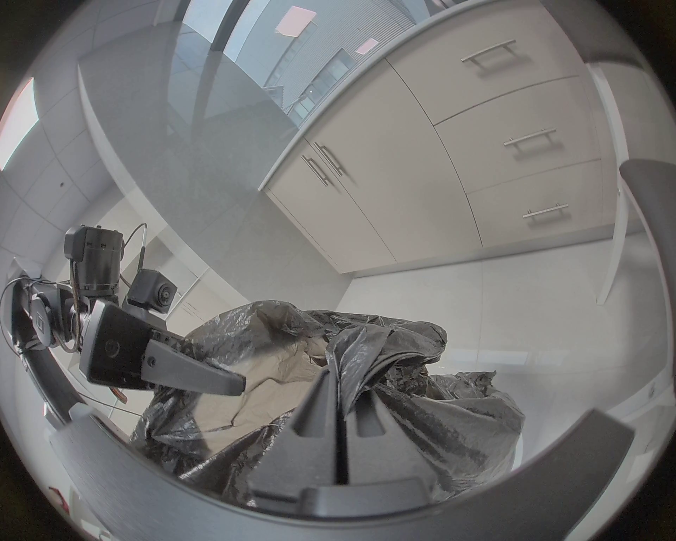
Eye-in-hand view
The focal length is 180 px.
[request] Does the spot at (470, 250) appear deeper in the image than the spot at (403, 109)? Answer yes or no.
[reply] Yes.
[request] which is nearer, the spot at (260, 188) or the spot at (188, 297)
[reply] The spot at (260, 188).
[request] Camera-to-spot at (310, 202) range? Round it.
[reply] Around 80 cm.
[request] Roughly how far is the spot at (470, 250) from the spot at (188, 297) in the actual scene? Round it.
[reply] Around 250 cm.
[request] Say which is more distant from the camera: the spot at (467, 215) or the spot at (389, 227).
[reply] The spot at (389, 227).
[request] Say how far the spot at (403, 109) is from the spot at (467, 215). Round it.
[reply] Around 38 cm.
